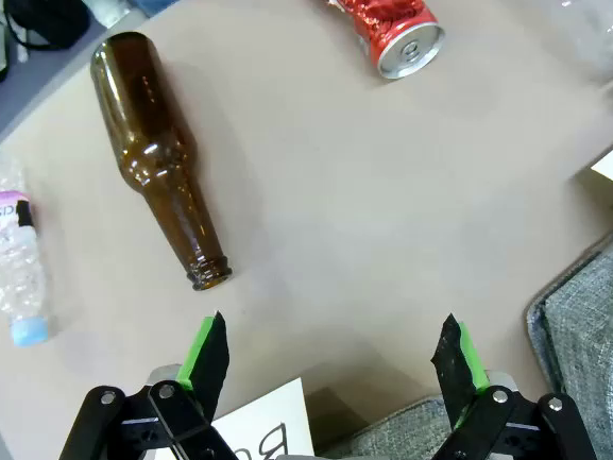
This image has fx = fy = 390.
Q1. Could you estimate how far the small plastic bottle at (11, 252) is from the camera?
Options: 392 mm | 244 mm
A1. 244 mm

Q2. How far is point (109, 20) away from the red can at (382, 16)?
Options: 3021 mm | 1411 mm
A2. 1411 mm

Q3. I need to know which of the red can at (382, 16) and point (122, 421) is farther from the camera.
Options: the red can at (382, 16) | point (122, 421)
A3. the red can at (382, 16)

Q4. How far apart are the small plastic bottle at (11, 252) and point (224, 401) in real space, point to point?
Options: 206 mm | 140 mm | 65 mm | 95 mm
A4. 206 mm

